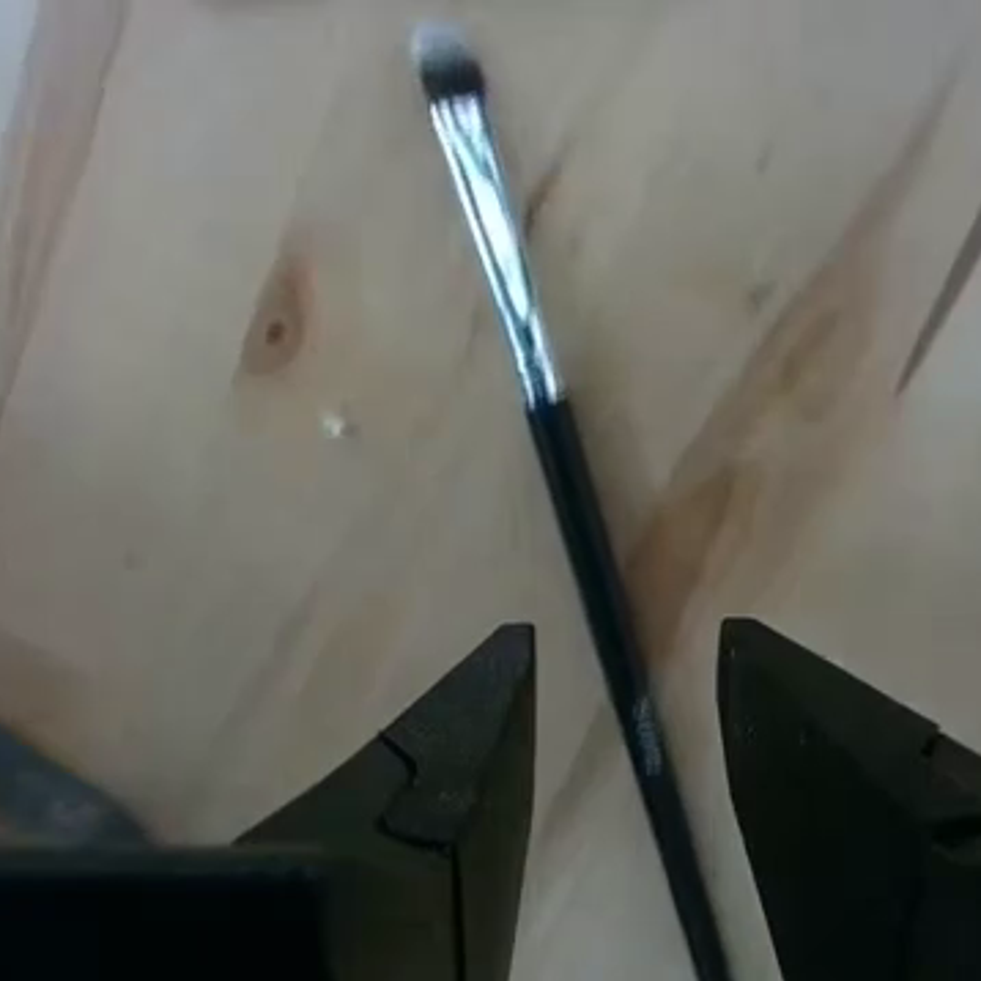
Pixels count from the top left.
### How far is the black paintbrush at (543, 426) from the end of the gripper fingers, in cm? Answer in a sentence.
Right now, the black paintbrush at (543, 426) is 3.4 cm from the gripper tips.

